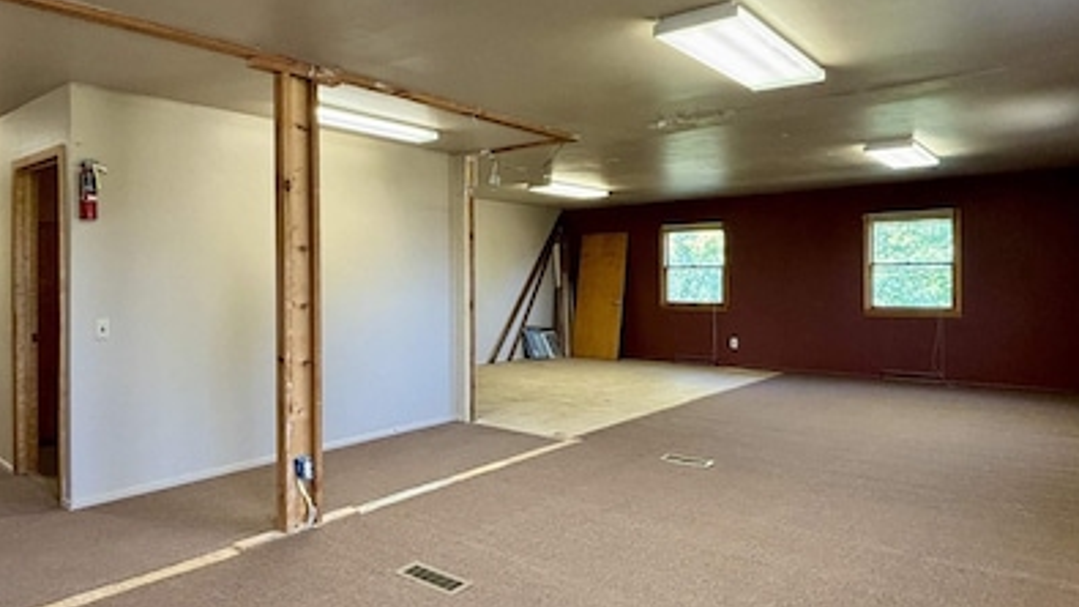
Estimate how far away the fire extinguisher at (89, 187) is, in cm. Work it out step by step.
Edges: (87, 159), (87, 221)
Actual size: about 35.3 cm
Size in pixels = 221 - 159 = 62 px
Focal length: about 720 px
Depth = focal length * actual size / size in pixels = 720 * 35.3 / 62 = 409.9 cm
